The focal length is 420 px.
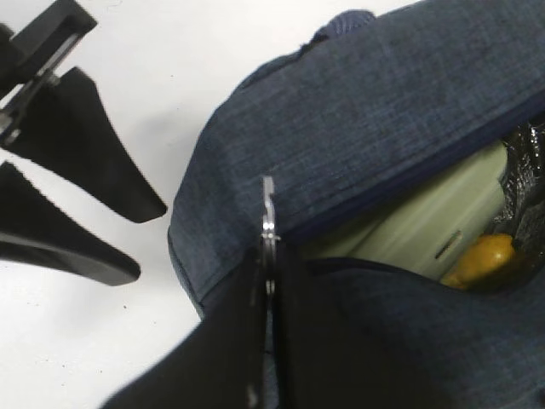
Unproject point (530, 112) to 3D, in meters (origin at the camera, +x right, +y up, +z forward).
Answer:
(0.084, 0.025, 0.139)

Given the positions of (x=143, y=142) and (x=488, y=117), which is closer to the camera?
(x=488, y=117)

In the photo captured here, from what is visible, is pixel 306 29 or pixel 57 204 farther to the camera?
pixel 306 29

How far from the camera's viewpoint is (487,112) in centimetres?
13.4

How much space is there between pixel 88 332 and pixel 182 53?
25.2 cm

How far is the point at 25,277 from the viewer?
27.0 centimetres

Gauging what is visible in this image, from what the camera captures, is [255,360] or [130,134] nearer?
[255,360]

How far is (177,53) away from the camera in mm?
388

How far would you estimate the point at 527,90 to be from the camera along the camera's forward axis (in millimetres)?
138

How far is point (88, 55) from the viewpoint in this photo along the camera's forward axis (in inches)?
14.61

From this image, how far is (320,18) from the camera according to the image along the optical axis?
444mm

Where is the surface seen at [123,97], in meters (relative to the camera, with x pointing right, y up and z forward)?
(-0.126, 0.077, 0.352)

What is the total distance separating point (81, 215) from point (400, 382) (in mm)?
280

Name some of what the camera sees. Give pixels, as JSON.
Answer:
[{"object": "yellow pear", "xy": [487, 254]}, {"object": "zipper", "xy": [269, 211]}, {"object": "bag", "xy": [383, 102]}]

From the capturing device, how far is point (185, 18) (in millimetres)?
412

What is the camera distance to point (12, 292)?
10.40 inches

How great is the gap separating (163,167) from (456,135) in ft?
0.789

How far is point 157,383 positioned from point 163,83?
0.338m
